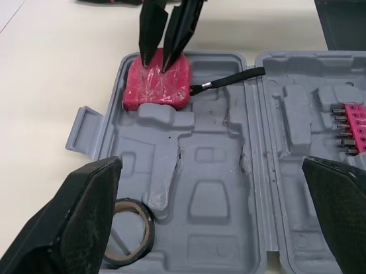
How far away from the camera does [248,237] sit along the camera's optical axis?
0.165 m

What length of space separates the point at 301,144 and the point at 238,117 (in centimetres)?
5.2

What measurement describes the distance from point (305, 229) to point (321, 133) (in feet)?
0.263

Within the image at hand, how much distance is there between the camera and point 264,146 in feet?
0.622

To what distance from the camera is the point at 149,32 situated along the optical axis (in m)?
0.221

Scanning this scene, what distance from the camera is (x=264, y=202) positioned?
0.547 feet

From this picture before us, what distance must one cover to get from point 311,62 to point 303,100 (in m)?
0.050

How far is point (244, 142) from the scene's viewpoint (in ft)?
0.644

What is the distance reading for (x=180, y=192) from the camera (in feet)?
0.623

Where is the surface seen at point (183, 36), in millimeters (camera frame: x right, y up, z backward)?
(0, 83, -215)

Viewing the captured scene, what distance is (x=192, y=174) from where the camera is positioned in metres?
0.197

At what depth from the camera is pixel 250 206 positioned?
0.557ft

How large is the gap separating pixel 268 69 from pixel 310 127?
70 millimetres

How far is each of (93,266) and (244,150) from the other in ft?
0.462

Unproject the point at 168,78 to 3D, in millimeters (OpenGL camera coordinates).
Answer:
(-13, 51, -229)

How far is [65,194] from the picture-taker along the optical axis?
0.067m

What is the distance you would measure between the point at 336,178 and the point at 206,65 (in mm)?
194

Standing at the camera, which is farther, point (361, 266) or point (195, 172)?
point (195, 172)

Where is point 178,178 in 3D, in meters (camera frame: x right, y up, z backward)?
(-0.004, -0.031, -0.196)

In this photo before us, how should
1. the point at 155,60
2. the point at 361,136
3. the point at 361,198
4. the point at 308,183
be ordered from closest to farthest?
1. the point at 361,198
2. the point at 308,183
3. the point at 361,136
4. the point at 155,60

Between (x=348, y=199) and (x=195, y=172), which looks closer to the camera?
(x=348, y=199)

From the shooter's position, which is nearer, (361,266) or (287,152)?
(361,266)

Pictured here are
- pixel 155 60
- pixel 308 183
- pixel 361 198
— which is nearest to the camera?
pixel 361 198
